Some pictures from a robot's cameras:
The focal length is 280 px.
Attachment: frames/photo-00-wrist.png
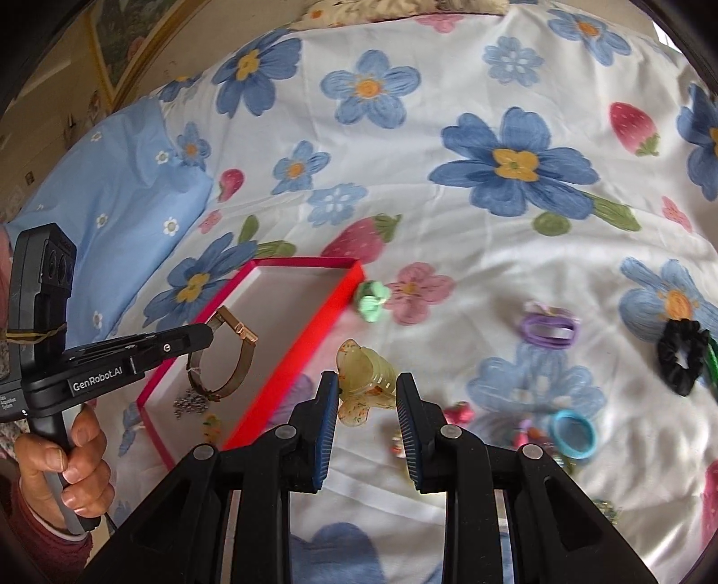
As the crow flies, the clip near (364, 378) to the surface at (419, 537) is one hundred thirteen millimetres.
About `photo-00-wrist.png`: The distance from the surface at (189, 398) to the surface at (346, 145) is five hundred six millimetres.
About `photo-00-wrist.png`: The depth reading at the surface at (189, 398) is two hundred seventy millimetres.
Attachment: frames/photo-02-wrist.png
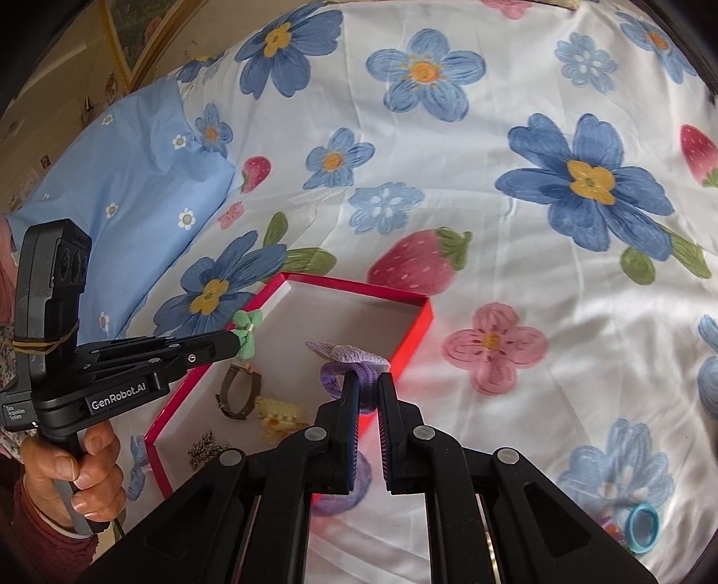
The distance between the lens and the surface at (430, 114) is three hundred forty-five millimetres.
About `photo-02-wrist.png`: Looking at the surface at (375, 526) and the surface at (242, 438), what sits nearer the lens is the surface at (375, 526).
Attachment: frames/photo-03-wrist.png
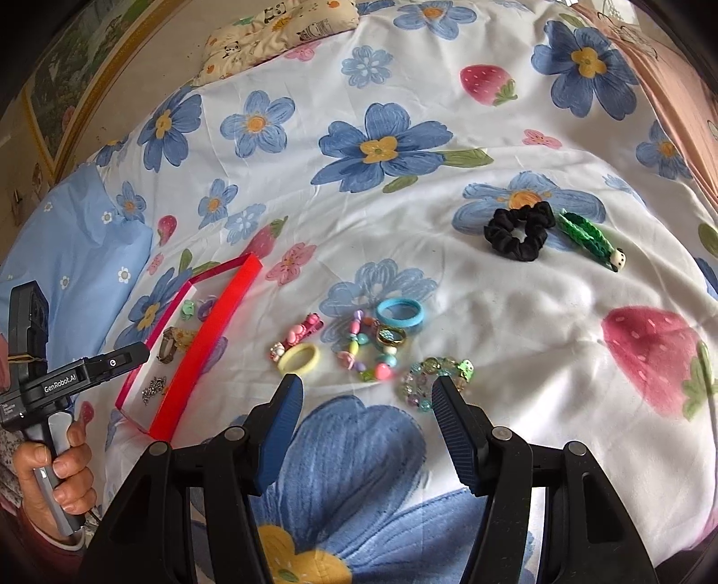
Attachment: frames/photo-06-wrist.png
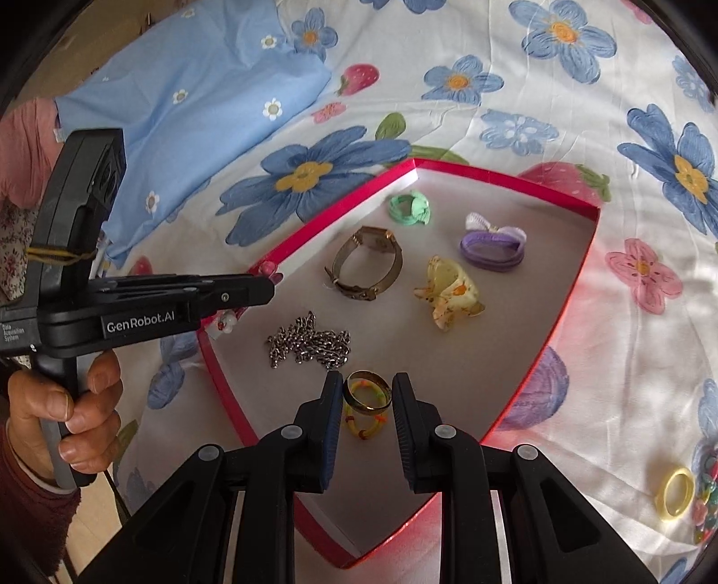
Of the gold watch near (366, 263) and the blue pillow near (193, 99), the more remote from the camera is the blue pillow.
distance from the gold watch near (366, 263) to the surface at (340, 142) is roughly two hundred seventy-six millimetres
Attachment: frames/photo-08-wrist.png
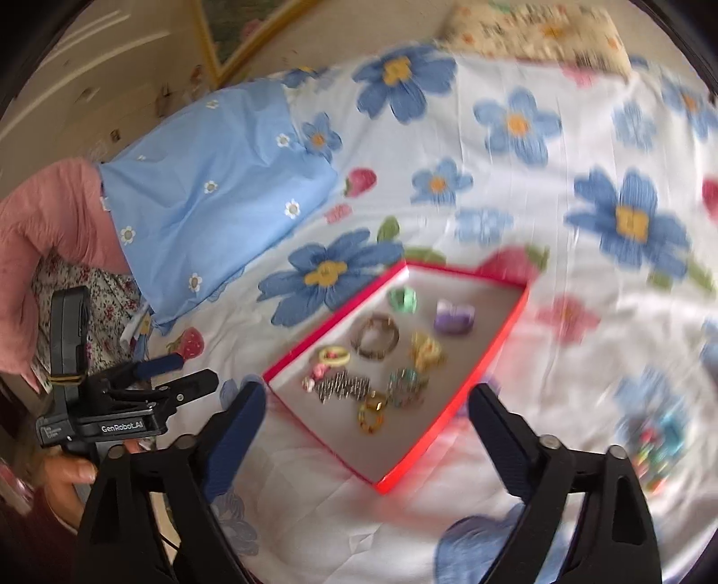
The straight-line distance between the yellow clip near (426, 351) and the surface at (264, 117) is eight hundred ninety-six millimetres.
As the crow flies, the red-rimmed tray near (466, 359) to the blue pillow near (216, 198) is seven hundred eighty-two millimetres.
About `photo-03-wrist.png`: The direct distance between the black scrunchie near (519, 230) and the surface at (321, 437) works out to two hundred forty-three millimetres.
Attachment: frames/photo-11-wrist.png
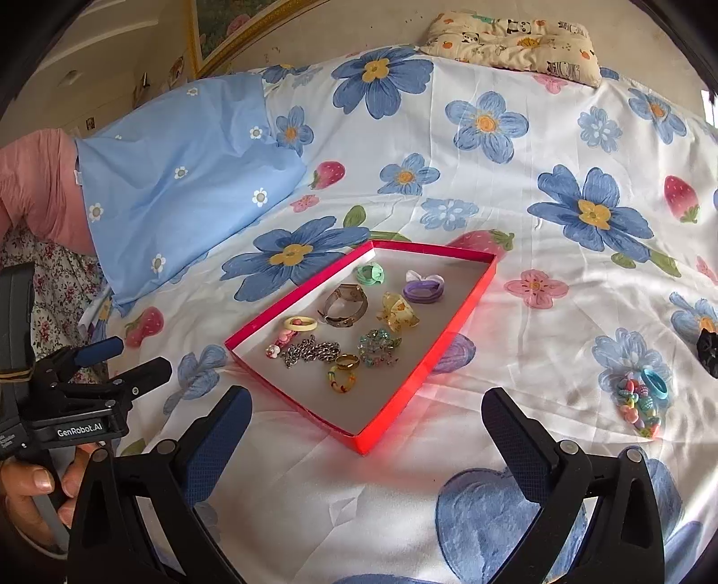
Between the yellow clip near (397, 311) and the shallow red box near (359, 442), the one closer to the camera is the shallow red box.
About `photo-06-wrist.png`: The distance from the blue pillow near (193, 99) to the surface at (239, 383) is seven hundred thirteen millimetres.
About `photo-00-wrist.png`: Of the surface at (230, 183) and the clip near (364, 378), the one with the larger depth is the surface at (230, 183).
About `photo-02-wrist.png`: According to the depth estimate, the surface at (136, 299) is four hundred seventy-three millimetres from the camera.
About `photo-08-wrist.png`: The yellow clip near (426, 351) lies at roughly two hundred seventy-four millimetres from the camera.
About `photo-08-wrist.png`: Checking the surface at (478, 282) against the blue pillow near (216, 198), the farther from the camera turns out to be the blue pillow near (216, 198).
